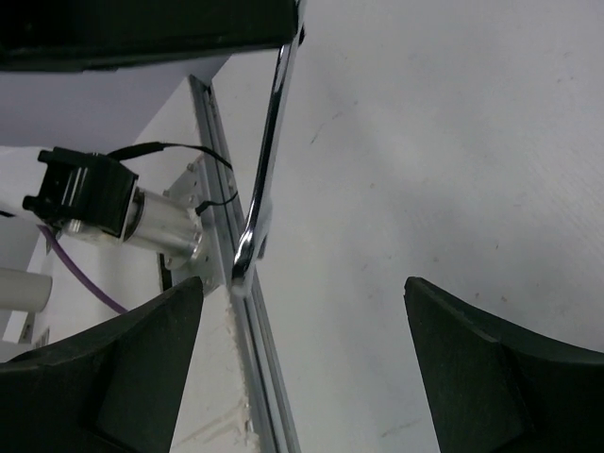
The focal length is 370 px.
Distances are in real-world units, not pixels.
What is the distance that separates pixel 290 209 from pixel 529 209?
0.21m

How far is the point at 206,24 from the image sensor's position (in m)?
0.10

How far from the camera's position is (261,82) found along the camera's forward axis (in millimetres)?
466

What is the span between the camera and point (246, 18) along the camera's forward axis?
0.10 meters

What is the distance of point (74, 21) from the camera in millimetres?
104

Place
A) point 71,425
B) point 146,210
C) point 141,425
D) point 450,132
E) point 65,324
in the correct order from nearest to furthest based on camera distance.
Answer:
1. point 71,425
2. point 141,425
3. point 450,132
4. point 146,210
5. point 65,324

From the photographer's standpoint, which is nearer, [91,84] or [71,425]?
[71,425]

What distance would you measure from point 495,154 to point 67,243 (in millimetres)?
853

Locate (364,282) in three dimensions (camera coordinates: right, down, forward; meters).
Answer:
(0.045, 0.041, 0.285)

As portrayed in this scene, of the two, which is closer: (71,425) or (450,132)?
(71,425)

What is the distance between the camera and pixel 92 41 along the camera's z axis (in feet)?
0.34

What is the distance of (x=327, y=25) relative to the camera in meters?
0.41

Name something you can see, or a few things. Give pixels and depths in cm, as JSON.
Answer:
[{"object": "wrench", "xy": [265, 160], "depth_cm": 12.9}]

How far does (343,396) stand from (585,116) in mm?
240

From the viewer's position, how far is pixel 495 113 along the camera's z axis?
0.25 m

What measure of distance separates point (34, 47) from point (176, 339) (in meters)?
0.09

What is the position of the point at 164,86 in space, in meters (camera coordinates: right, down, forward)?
(-0.237, -0.239, 0.616)

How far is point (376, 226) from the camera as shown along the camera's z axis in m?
0.29
